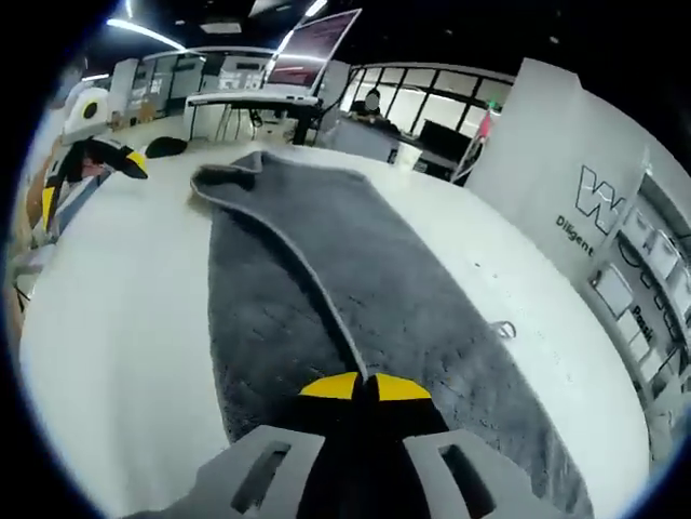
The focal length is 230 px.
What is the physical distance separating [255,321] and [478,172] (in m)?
2.759

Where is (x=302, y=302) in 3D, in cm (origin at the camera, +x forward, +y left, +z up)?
(15.0, 3.7, -2.2)

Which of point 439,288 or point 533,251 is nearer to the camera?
point 439,288

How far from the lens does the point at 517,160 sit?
179.3 cm

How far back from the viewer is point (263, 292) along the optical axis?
0.470 ft

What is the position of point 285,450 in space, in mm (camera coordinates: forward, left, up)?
(51, 22, -54)

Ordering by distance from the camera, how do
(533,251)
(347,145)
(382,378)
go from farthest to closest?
(347,145)
(533,251)
(382,378)

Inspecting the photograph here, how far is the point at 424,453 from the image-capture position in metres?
0.047

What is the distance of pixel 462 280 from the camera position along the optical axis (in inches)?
10.43

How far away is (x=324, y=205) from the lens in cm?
27.2

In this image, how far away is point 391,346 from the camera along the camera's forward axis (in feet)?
0.496

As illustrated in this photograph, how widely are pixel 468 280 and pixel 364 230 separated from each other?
0.482 feet

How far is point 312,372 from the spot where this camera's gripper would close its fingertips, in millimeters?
38

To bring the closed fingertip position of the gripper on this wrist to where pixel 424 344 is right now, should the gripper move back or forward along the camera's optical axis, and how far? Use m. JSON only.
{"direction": "forward", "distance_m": 0.034}

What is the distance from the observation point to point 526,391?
0.148 m

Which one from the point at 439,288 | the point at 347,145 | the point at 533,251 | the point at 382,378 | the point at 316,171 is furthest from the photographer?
the point at 347,145

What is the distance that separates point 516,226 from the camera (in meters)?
2.000

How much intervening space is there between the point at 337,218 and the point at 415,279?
0.364 feet

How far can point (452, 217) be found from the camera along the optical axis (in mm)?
455

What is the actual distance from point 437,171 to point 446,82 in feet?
7.712

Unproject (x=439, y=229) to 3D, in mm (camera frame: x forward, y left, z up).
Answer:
(366, -139, 68)

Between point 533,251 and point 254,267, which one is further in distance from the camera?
point 533,251

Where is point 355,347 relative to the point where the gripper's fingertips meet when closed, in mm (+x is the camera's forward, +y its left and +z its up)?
(10, 12, 7)

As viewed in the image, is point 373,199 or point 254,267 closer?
point 254,267

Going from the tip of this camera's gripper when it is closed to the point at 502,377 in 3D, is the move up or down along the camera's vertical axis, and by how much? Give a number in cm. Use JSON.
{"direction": "down", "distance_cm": 4.0}

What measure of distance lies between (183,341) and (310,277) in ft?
0.340

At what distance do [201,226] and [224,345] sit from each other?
138 millimetres
